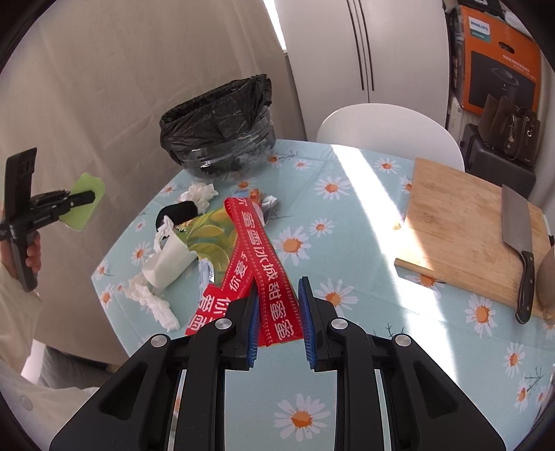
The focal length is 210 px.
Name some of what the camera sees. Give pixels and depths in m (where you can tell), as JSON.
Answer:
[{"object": "wooden cutting board", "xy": [461, 222]}, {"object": "white paper cup", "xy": [170, 264], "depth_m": 0.287}, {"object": "cleaver", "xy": [519, 239]}, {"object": "red printed wrapper", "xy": [274, 288], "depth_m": 0.108}]

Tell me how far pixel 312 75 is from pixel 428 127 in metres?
1.059

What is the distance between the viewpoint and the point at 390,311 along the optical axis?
215 mm

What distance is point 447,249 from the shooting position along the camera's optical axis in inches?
8.64

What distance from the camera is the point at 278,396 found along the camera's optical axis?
0.186 m

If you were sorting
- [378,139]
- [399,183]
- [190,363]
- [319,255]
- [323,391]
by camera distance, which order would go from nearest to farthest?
[190,363]
[323,391]
[319,255]
[399,183]
[378,139]

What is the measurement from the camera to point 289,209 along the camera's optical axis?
359mm

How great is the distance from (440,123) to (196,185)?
1.308 m

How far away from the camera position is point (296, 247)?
0.308 meters

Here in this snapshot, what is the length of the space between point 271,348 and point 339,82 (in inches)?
54.27

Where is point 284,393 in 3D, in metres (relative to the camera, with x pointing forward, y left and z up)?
(0.187, -0.009, -0.182)

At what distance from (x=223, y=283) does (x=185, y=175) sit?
511 mm

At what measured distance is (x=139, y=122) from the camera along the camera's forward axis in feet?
1.854

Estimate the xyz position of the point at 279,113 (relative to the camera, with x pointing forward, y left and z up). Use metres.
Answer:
(1.186, -0.018, 0.726)

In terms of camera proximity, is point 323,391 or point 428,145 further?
point 428,145

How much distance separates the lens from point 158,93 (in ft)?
1.874

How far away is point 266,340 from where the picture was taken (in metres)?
0.105

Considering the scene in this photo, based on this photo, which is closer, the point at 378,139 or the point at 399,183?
the point at 399,183
